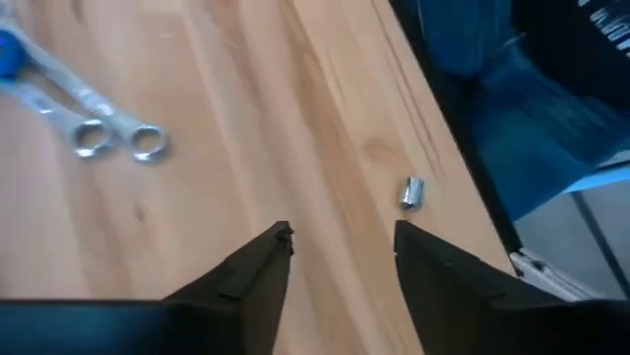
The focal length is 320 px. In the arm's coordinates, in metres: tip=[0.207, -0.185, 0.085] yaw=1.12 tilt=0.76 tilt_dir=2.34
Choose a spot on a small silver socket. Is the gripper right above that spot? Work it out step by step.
Small silver socket: pixel (411, 192)
Spot straight below the gripper: (286, 263)
Error right in the picture ≈ 0.091 m
Error up in the picture ≈ 0.053 m
Picture right, in the arm's axes = (cos(yaw), sin(yaw)) = (cos(1.12), sin(1.12)) = (0.436, 0.900)
Picture up, in the arm's axes = (-sin(yaw), cos(yaw)) = (-0.900, 0.436)
Move = error right × picture right + error up × picture up = 0.091 × (0.436, 0.900) + 0.053 × (-0.900, 0.436) = (-0.008, 0.105) m
New position = tip + move = (0.207, -0.185) + (-0.008, 0.105) = (0.199, -0.080) m
Distance to move = √((-0.008)² + 0.105²) = 0.105 m
Lined up (within 0.02 m)? 0.105 ≥ 0.02, so no
